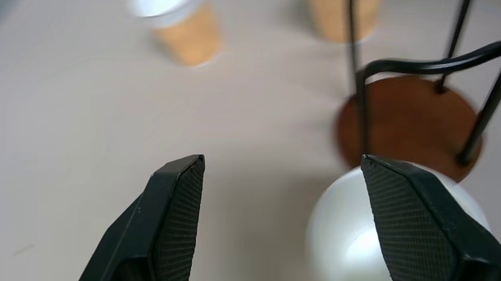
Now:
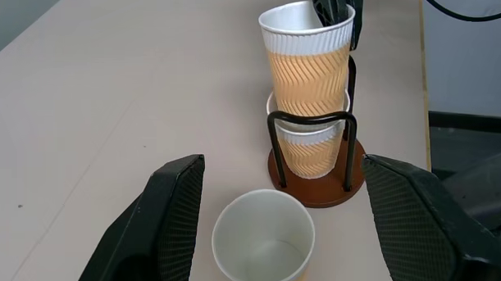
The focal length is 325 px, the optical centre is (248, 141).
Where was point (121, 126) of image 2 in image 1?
[125, 134]
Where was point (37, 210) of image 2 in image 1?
[46, 262]
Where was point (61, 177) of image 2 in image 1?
[66, 213]
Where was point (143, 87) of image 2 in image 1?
[139, 80]
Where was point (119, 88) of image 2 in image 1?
[110, 88]
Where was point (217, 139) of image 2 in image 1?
[253, 125]
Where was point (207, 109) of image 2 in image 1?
[228, 89]
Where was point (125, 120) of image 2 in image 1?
[127, 125]
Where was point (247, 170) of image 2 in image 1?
[305, 157]
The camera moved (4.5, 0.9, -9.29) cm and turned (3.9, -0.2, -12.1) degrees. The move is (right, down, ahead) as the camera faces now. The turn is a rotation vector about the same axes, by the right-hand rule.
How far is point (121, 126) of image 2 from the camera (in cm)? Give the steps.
Match in image 1: (125, 134)
Lens distortion: small
Without the rotation = (125, 134) rotated by (-3.9, 0.2, 12.1) degrees = (128, 131)
Parallax in x = 128 - 121 = 7 px, too small to triangulate
Estimated depth ≈ 45.2 cm
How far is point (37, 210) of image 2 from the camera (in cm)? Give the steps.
Match in image 1: (46, 262)
Lens distortion: small
Without the rotation = (46, 262) rotated by (-3.9, 0.2, 12.1) degrees = (19, 241)
Parallax in y = 241 - 210 = 31 px
Pixels from centre = 241 - 141 = 100 px
Depth = (focal length * move down - pixels from centre * move ahead) / parallax = (325 * 0.9 - 100 * (-9.29)) / 31 = (292.5 - (-929)) / 31 = 1221.5 / 31 = 39.4 cm
